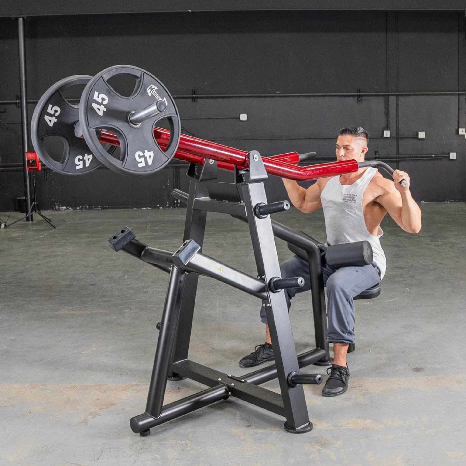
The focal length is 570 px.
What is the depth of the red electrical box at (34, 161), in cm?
765.2
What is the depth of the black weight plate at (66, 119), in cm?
201.0
